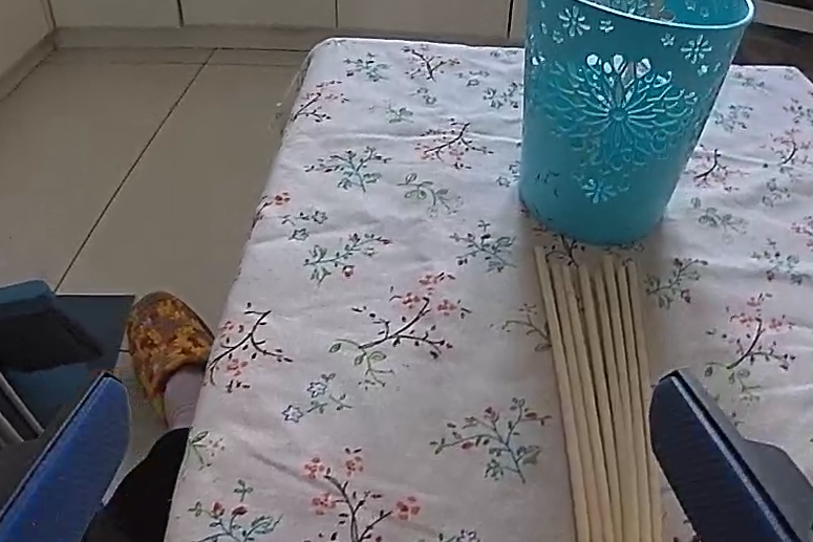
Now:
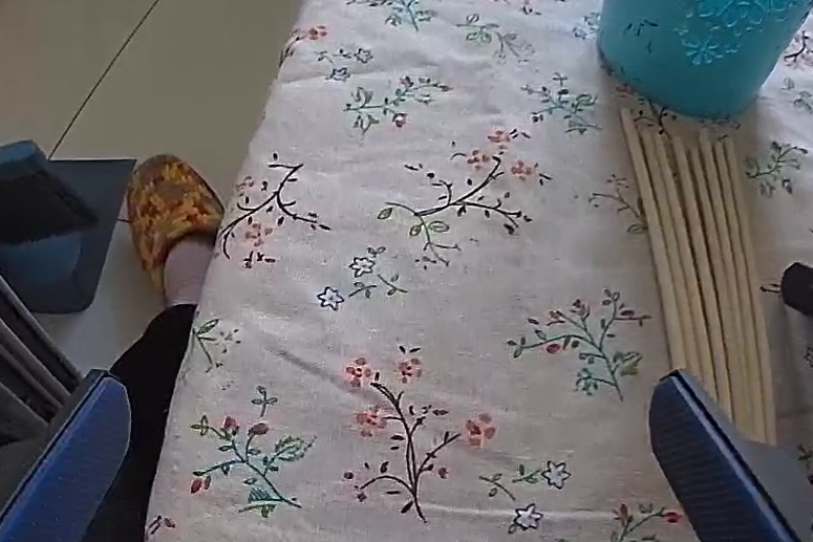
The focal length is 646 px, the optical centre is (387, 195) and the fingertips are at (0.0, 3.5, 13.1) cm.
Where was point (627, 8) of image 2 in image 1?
[535, 162]
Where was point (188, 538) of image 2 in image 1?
out of view
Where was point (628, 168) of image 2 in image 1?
[538, 297]
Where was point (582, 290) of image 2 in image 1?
[493, 400]
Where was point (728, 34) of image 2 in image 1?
[618, 176]
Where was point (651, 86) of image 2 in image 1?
[562, 224]
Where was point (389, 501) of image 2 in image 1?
out of view
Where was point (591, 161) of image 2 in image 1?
[506, 295]
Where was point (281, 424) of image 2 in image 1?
[256, 507]
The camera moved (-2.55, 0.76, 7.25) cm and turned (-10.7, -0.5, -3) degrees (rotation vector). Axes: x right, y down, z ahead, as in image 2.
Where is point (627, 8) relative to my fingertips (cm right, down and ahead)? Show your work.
Match in image 1: (535, 162)
Lens distortion: too large to triangulate
Depth: about 29.9 cm
Right of the camera: about 12.1 cm
Down from the camera: about -9.4 cm
Offset = (right, down, depth) - fingertips = (12.1, -9.4, 29.9) - (0.0, 3.5, 13.1) = (12.1, -12.9, 16.8) cm
Between the fingers? no
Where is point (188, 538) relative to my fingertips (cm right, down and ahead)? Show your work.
Match in image 1: out of view, so can't triangulate
Depth: about 16.9 cm
Right of the camera: about -6.0 cm
Down from the camera: about 10.4 cm
Offset = (right, down, depth) - fingertips = (-6.0, 10.4, 16.9) - (0.0, 3.5, 13.1) = (-6.0, 6.9, 3.8) cm
Between the fingers? no
